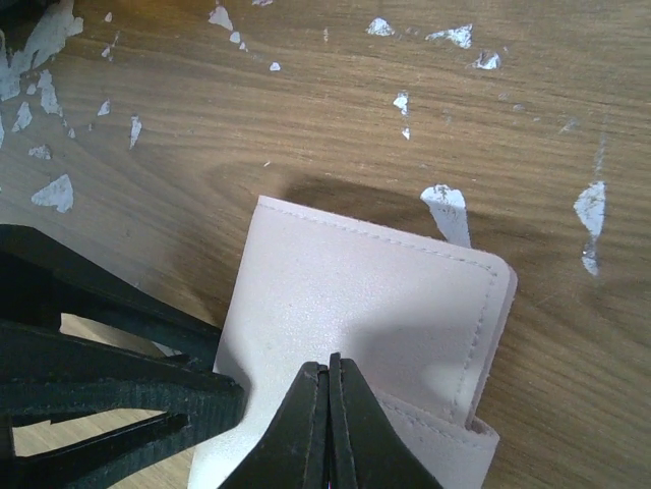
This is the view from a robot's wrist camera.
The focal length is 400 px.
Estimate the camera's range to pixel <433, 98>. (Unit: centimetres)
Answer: 11.5 centimetres.
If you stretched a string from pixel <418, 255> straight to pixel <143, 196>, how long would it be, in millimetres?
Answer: 122 millimetres.
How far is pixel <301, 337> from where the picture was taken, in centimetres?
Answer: 11.0 centimetres.
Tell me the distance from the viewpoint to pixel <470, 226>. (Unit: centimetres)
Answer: 10.9 centimetres.
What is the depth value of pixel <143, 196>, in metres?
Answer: 0.165 metres.
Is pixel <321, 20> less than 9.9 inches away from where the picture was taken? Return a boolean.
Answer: True
